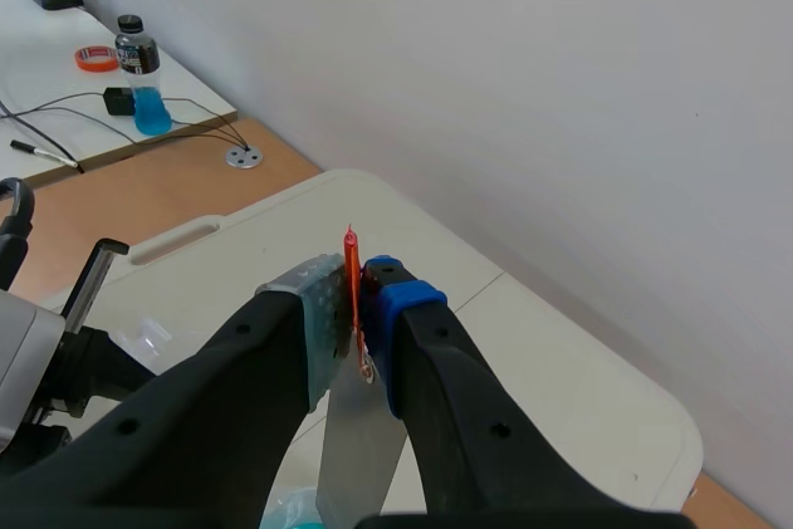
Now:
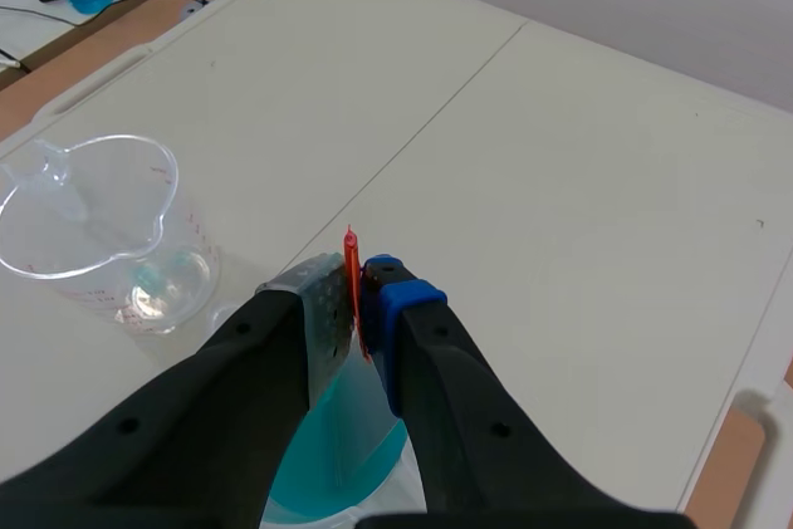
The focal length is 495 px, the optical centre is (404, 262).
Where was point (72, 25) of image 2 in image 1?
[131, 141]
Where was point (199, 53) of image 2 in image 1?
[257, 237]
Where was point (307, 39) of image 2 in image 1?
[341, 246]
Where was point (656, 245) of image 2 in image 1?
hidden
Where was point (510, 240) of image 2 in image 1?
hidden
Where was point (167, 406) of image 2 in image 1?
on the gripper
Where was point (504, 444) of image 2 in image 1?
on the gripper
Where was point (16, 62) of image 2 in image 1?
[75, 162]
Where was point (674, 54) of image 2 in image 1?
[606, 305]
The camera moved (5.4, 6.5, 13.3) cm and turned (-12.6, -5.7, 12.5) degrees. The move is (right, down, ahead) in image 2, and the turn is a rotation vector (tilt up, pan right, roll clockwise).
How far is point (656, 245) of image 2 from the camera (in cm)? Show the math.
In image 1: hidden, so can't triangulate
Depth ≈ 31.2 cm
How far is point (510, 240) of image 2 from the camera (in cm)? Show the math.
In image 1: hidden, so can't triangulate
Depth ≈ 32.0 cm
